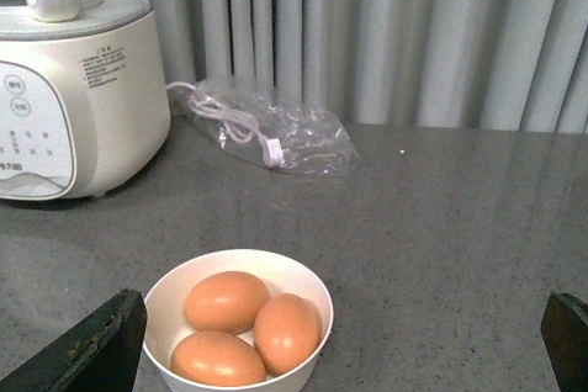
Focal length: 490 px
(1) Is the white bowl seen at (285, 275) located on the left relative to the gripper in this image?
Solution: Yes
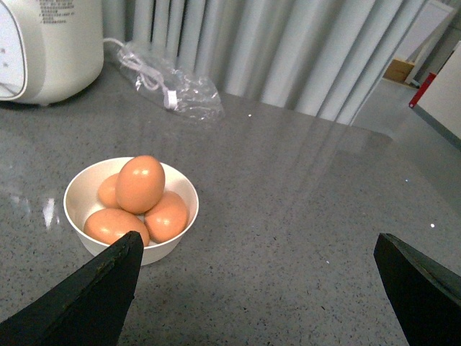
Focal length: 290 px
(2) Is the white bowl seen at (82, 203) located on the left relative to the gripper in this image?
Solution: Yes
